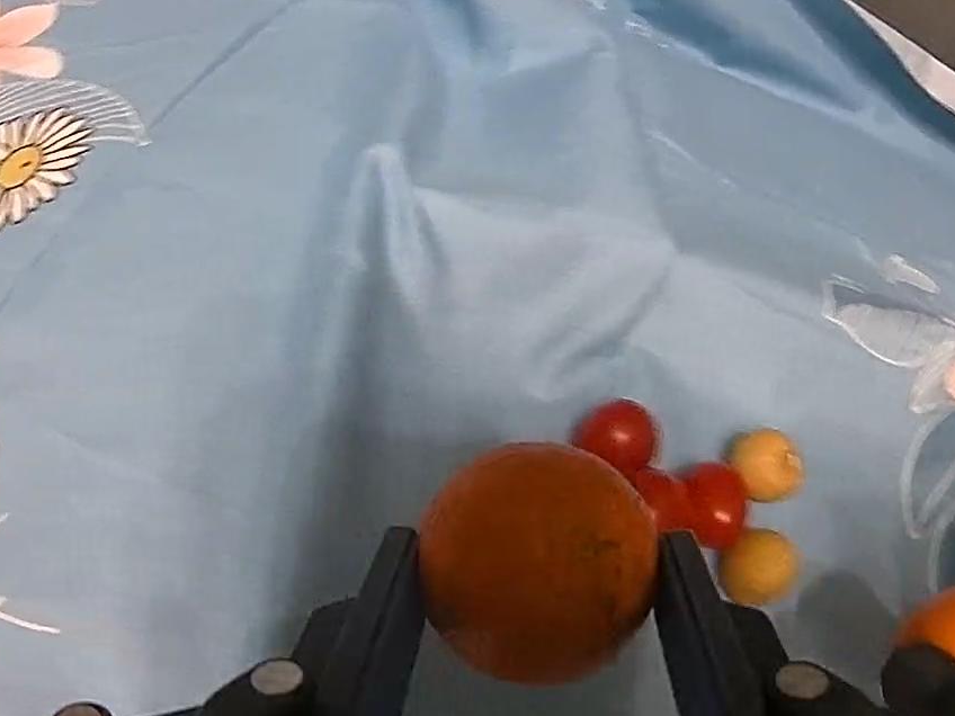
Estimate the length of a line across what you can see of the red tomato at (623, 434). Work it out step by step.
Real size ≈ 2.5 cm
Endpoints: (589, 414), (656, 453)
Size in pixels = √((656 − 589)² + (453 − 414)²) = 78 px
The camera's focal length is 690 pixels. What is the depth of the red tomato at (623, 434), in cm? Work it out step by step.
Distance from the camera = focal length × real size / size in pixels = 690 × 2.5 / 78 = 22.1 cm
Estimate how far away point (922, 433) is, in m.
0.287
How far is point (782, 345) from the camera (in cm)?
27.6
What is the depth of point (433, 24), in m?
0.346
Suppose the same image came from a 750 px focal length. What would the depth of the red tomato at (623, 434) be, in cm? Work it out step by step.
Distance from the camera = focal length × real size / size in pixels = 750 × 2.5 / 78 = 24.0 cm
